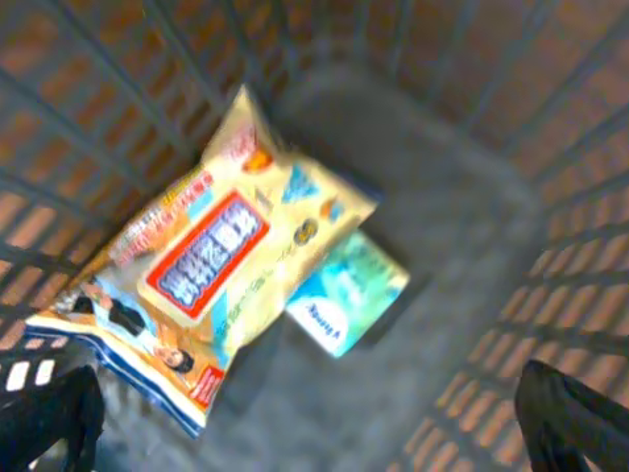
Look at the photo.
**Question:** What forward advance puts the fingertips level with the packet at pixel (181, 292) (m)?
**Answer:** About 0.166 meters.

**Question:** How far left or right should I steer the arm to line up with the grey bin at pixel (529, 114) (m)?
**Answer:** Right 0.132 meters.

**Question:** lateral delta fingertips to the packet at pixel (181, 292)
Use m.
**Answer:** Left 0.086 meters.

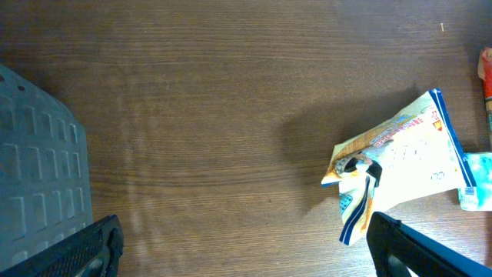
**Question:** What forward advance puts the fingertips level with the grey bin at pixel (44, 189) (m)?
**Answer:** About 0.101 meters.

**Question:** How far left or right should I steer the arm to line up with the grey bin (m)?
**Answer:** Left 0.174 meters.

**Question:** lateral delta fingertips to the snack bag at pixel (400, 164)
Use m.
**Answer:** Right 0.186 meters.

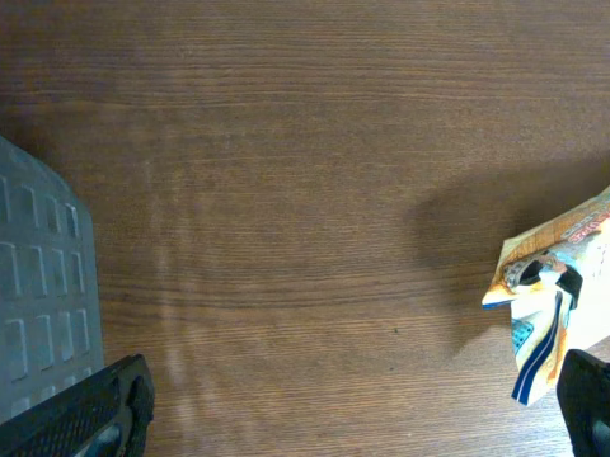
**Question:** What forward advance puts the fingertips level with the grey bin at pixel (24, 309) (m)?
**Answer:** About 0.102 meters.

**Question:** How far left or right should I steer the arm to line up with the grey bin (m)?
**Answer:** Left 0.174 meters.

